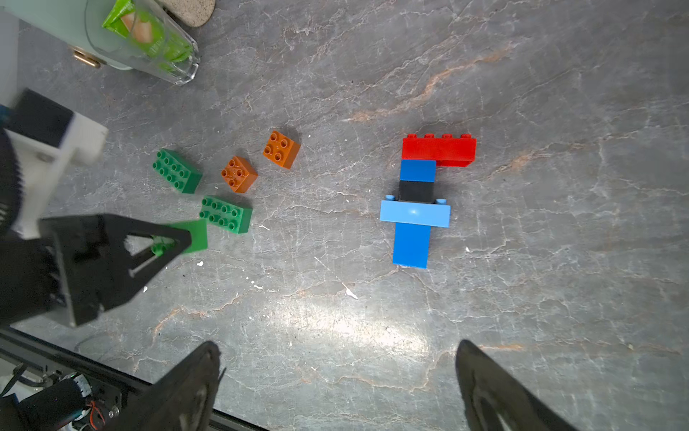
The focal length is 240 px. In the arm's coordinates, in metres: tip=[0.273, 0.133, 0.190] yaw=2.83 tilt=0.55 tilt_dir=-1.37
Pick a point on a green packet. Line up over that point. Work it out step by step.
Green packet: at (127, 20)
Where the gripper would land: (387, 265)
Error right in the picture ≈ -0.296 m
Error up in the picture ≈ 0.268 m
Picture right, in the arm's axes = (cos(yaw), sin(yaw)) = (cos(2.83), sin(2.83)) = (-0.952, 0.307)
Picture up, in the arm's axes = (-sin(yaw), cos(yaw)) = (-0.307, -0.952)
Move = error right × picture right + error up × picture up = -0.296 × (-0.952, 0.307) + 0.268 × (-0.307, -0.952) = (0.200, -0.346) m
New position = tip + move = (0.273, 0.133) + (0.200, -0.346) = (0.473, -0.213) m
Length of the move = √(0.200² + (-0.346)²) = 0.400 m
Lined up to begin with (within 0.02 m)? 0.400 ≥ 0.02, so no
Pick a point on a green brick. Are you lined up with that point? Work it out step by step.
Green brick: at (175, 169)
Where the gripper would land: (387, 265)
Error right in the picture ≈ -0.279 m
Error up in the picture ≈ 0.110 m
Picture right, in the arm's axes = (cos(yaw), sin(yaw)) = (cos(2.83), sin(2.83)) = (-0.952, 0.307)
Picture up, in the arm's axes = (-sin(yaw), cos(yaw)) = (-0.307, -0.952)
Move = error right × picture right + error up × picture up = -0.279 × (-0.952, 0.307) + 0.110 × (-0.307, -0.952) = (0.232, -0.190) m
New position = tip + move = (0.273, 0.133) + (0.232, -0.190) = (0.505, -0.057) m
Length of the move = √(0.232² + (-0.190)²) = 0.300 m
Lined up (within 0.02 m)? 0.300 ≥ 0.02, so no
